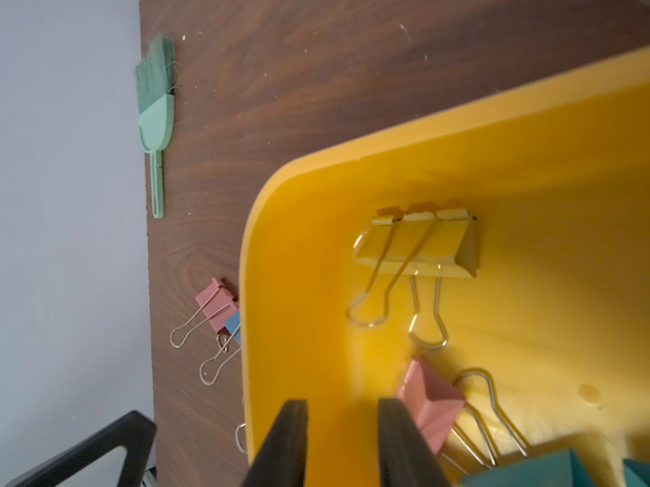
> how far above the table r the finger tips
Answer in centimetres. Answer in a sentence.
The drop is 8.0 cm.
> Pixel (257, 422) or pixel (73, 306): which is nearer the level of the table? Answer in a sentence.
Pixel (257, 422) is lower.
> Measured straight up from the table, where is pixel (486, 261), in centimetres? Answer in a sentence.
It's 0.0 cm up.
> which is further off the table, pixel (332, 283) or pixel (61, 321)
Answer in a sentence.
It's pixel (61, 321).
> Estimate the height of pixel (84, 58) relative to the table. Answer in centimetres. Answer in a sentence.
It's 6.6 cm up.
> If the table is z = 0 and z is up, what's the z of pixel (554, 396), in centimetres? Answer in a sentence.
Its height is 0.0 cm.
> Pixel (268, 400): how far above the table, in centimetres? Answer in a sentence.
It's 5.8 cm up.
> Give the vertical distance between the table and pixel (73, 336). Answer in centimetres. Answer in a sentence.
It's 8.7 cm up.
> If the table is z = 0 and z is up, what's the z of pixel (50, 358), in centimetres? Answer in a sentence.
Its height is 11.1 cm.
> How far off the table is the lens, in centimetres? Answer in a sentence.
The camera is at 14.4 cm.
